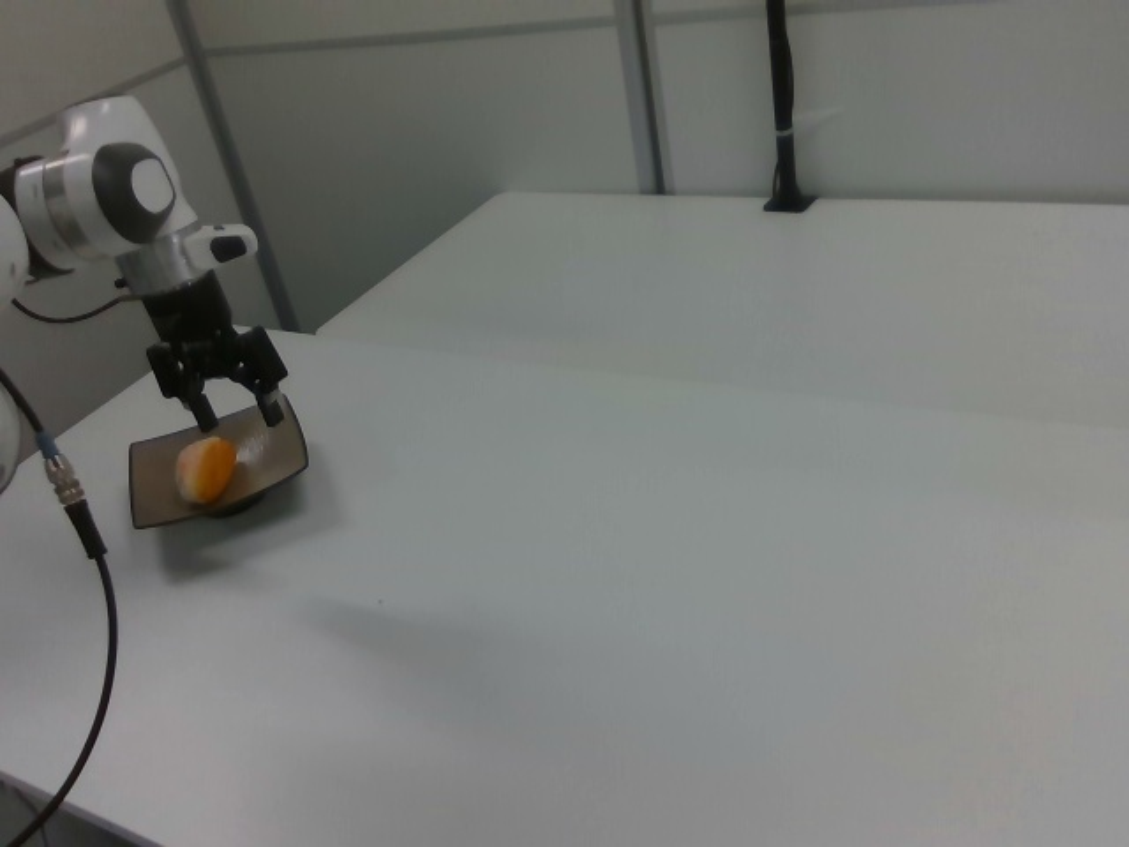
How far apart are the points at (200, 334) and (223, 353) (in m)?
0.03
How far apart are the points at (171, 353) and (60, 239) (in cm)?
22.3
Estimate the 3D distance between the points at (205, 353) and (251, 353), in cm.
6.0
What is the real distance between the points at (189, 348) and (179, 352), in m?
0.02
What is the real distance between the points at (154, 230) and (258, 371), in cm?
18.2
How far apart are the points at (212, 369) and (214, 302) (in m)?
0.07
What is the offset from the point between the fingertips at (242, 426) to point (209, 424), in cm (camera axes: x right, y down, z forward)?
-4.1, -0.2, 1.5
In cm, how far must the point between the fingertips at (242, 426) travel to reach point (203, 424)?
4.5
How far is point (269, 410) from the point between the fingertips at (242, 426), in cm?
5.5
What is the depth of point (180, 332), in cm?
105.5
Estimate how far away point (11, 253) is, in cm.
71.4
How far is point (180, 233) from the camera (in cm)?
102.4
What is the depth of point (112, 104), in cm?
96.8
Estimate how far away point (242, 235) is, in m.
1.05
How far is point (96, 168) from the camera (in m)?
0.90
